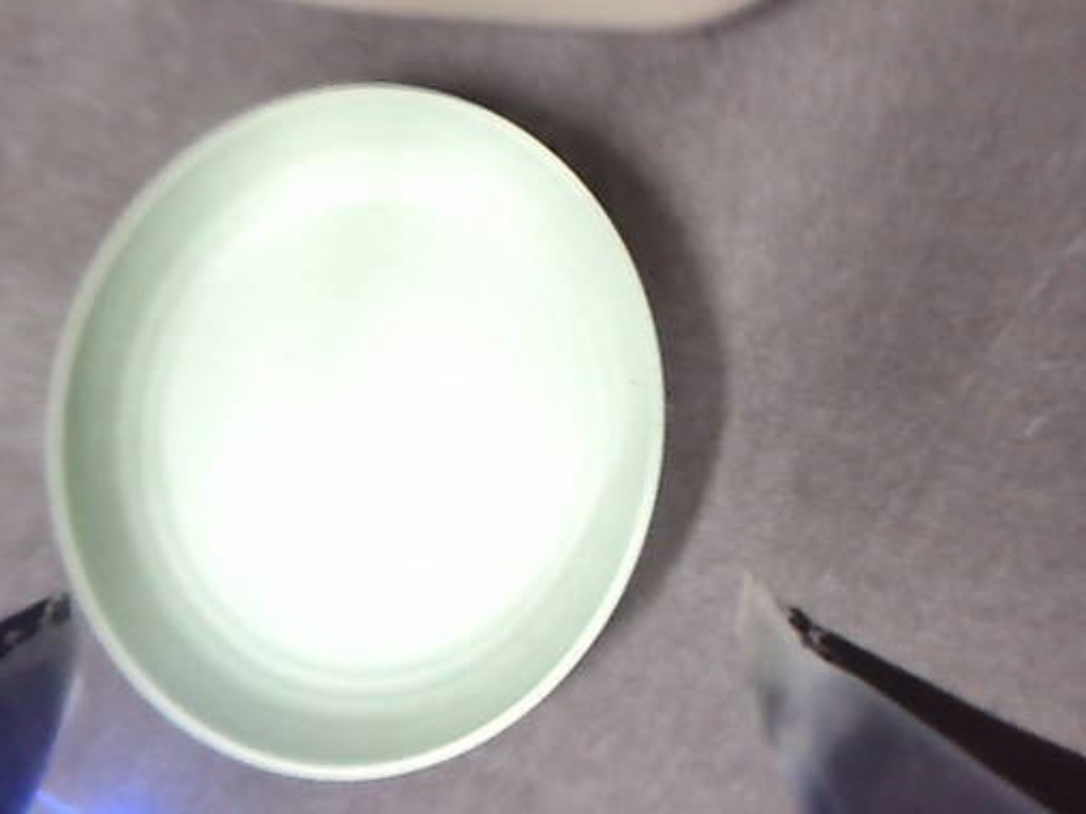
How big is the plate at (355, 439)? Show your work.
Actual size ≈ 20.0 cm
Edges: (354, 86), (354, 778)
Size in the image = 778 - 86 = 692 px
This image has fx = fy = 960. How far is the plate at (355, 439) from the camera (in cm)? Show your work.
Depth = focal length * actual size / size in the image = 960 * 20.0 / 692 = 27.7 cm
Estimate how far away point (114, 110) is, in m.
0.355
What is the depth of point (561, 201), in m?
0.264
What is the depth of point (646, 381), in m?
0.248
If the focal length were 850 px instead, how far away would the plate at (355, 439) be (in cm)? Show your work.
Depth = focal length * actual size / size in the image = 850 * 20.0 / 692 = 24.6 cm
